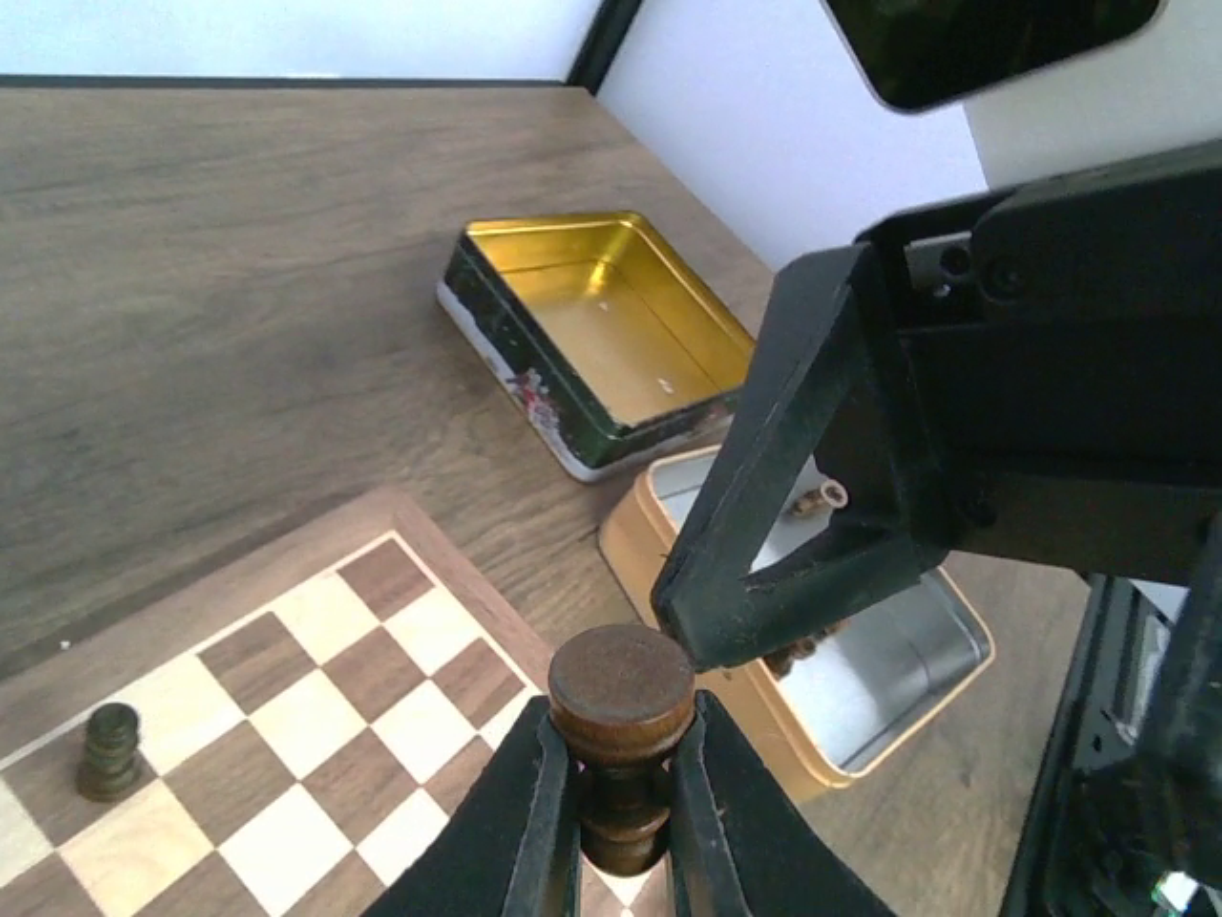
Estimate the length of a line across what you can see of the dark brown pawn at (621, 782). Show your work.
Actual span ≈ 3.0 cm
Opposite edges: (621, 625), (621, 874)
Span in the image = 874 - 625 = 249 px
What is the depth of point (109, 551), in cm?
29.9
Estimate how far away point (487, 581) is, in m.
0.345
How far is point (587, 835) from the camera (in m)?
0.086
